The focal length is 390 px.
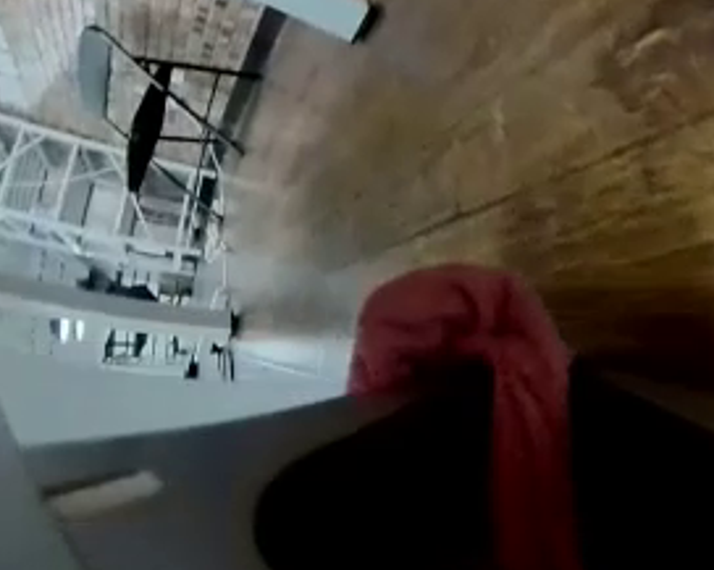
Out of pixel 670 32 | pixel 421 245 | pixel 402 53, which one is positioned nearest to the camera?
pixel 670 32

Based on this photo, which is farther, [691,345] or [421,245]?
[421,245]

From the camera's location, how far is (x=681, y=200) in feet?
0.331

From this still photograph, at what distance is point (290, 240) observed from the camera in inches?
23.39

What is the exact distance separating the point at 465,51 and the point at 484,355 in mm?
223

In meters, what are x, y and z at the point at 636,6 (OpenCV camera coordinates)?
(0.111, -0.118, 0.111)

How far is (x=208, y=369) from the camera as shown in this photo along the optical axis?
3.701 feet

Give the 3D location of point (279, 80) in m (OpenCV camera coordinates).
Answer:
(-0.242, -0.532, 1.046)

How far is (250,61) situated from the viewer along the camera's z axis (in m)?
1.659

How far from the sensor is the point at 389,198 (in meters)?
0.312

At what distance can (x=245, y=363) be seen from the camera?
815 mm

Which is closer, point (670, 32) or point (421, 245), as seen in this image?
point (670, 32)

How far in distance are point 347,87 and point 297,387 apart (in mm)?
354

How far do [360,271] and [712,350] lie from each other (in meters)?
0.279

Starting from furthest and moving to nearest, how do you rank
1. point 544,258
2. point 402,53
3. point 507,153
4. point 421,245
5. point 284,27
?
point 284,27 → point 402,53 → point 421,245 → point 507,153 → point 544,258

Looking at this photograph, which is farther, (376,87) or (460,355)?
(376,87)

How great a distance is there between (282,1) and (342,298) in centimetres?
33.8

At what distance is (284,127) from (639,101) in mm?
764

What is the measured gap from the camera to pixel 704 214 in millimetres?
93

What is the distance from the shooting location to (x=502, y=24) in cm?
19.9

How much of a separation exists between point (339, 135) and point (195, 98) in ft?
6.325

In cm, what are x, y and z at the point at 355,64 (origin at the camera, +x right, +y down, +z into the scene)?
(-1.8, -26.2, 45.4)

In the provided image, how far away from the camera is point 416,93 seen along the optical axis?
0.295 metres
